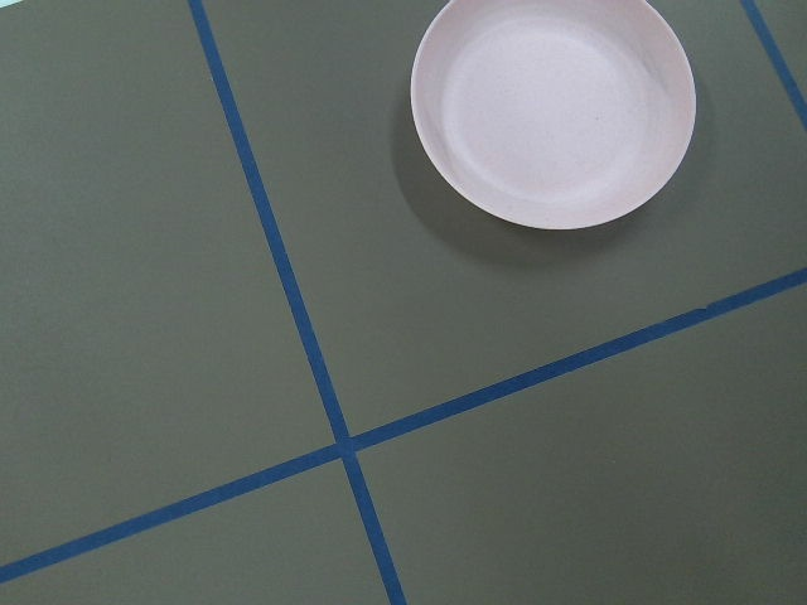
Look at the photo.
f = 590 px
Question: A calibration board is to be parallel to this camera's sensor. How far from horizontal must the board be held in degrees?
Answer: 9 degrees

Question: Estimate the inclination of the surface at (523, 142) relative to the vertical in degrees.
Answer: 89 degrees

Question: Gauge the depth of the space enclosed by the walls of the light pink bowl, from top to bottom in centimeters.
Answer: 1.9cm

